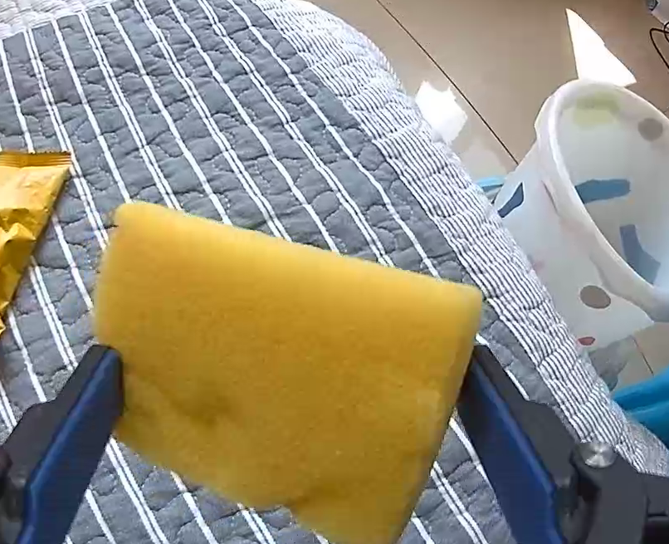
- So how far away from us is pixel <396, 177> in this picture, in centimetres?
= 30.0
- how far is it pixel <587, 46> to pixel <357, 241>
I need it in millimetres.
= 887
